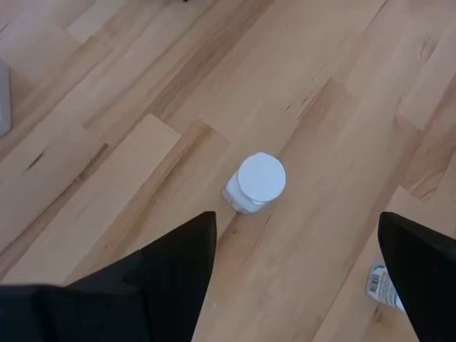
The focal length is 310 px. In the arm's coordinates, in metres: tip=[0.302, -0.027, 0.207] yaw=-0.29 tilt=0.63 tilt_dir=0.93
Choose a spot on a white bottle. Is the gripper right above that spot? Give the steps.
White bottle: at (257, 181)
Spot straight below the gripper: (232, 241)
Error right in the picture ~ 0.010 m
Error up in the picture ~ 0.045 m
Picture right, in the arm's axes = (cos(yaw), sin(yaw)) = (cos(-0.29), sin(-0.29)) = (0.958, -0.286)
Picture up, in the arm's axes = (-sin(yaw), cos(yaw)) = (0.286, 0.958)
Move = error right * picture right + error up * picture up = 0.010 * (0.958, -0.286) + 0.045 * (0.286, 0.958) = (0.022, 0.040) m
Target = tip + move = (0.302, -0.027) + (0.022, 0.040) = (0.324, 0.013) m
Distance to move = sqrt(0.022**2 + 0.040**2) = 0.046 m
Lined up (within 0.02 m)? 0.046 >= 0.02, so no
